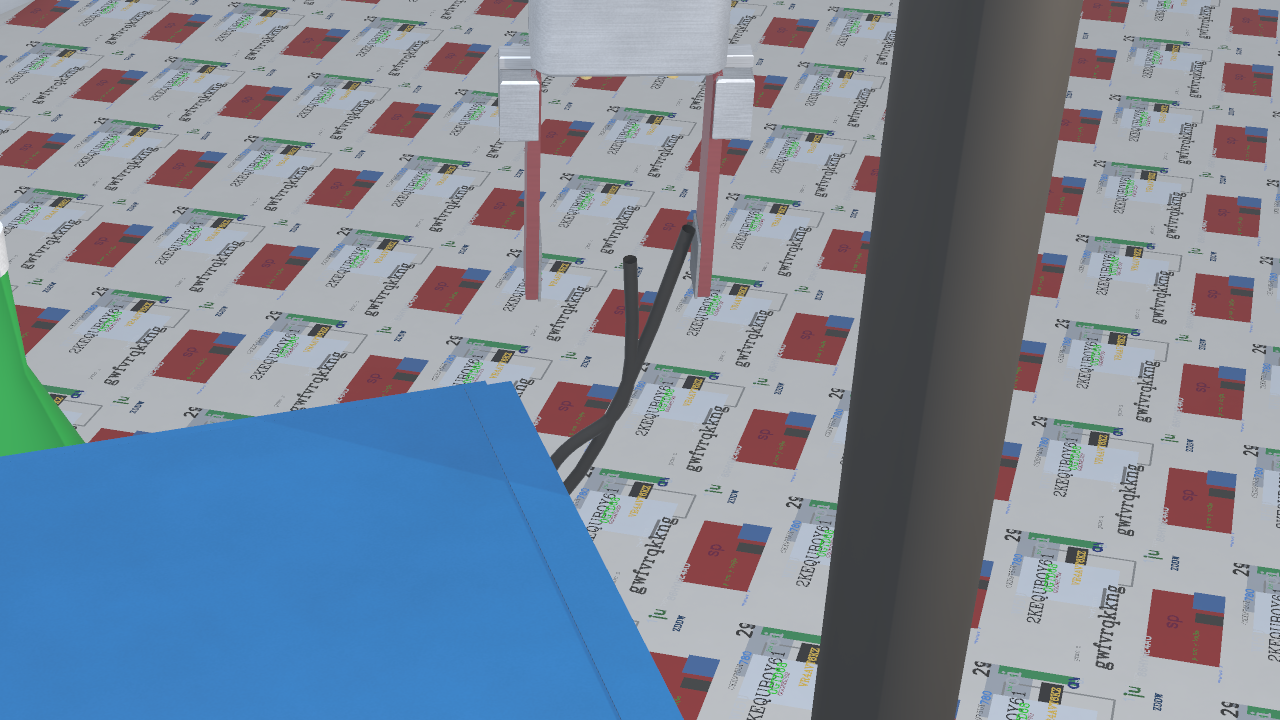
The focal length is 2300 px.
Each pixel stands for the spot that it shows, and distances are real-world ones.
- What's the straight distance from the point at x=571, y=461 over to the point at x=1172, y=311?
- around 96 centimetres
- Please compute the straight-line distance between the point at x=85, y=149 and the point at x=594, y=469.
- around 131 centimetres
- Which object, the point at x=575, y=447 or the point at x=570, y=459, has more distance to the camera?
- the point at x=570, y=459
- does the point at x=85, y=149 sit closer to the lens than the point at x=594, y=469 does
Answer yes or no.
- no
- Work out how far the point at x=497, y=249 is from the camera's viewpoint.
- around 355 centimetres
